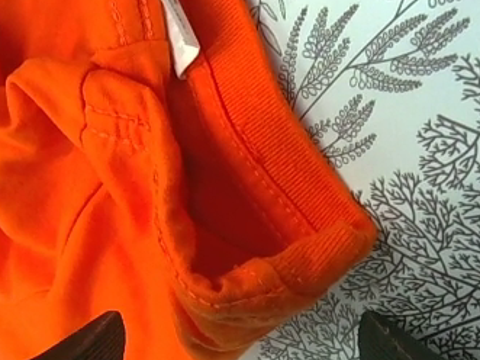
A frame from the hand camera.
Input: Does the hand's line of travel pass the orange cloth at [68, 183] at a distance of 3.4 cm or less?
Output: nope
Input: The white label at [184, 45]: still ahead of the fingertips after they advance 3 cm in the direction they face?
Output: yep
Input: How much further along its pointing direction must the tool tip go to reach the level of the orange cloth at [68, 183] (cm)?
Output: roughly 6.3 cm
Input: Which direction, left or right, aligns the end effector with the white label at [184, 45]?
Output: left
